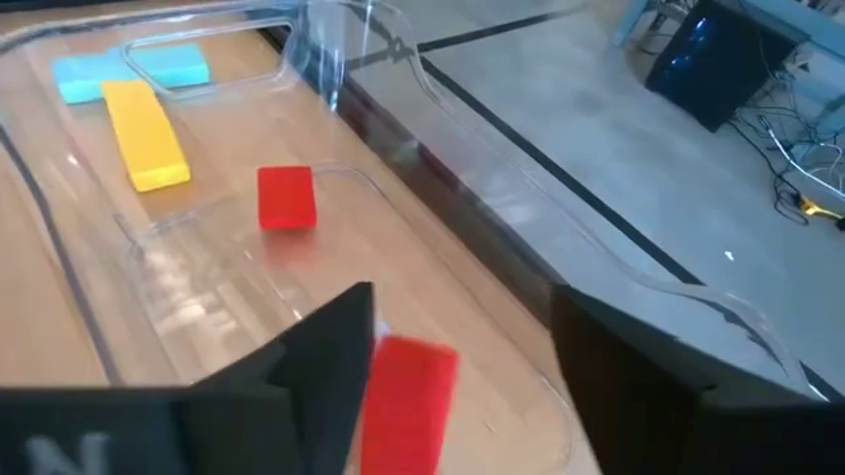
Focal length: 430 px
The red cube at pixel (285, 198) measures 31 mm across.
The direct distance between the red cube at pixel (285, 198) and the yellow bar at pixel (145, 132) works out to 102 mm.
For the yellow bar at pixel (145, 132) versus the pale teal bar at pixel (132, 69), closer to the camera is the yellow bar.
